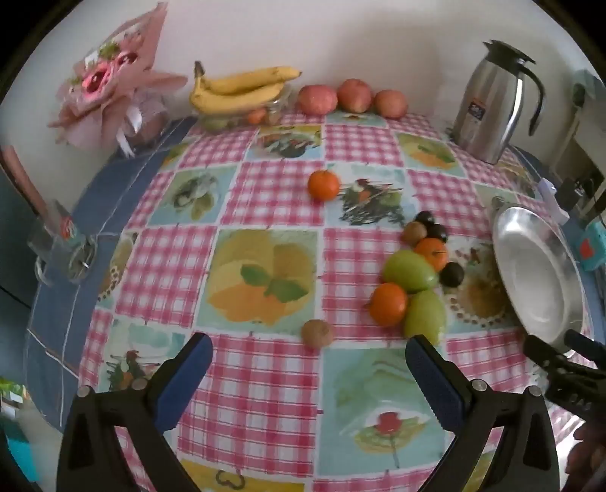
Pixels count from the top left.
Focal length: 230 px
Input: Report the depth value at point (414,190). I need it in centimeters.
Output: 27.5
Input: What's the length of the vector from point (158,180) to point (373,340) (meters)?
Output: 0.325
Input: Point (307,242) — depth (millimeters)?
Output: 228
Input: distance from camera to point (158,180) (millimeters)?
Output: 256
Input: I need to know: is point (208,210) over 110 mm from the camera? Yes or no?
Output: yes
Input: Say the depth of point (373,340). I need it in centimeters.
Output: 18.8
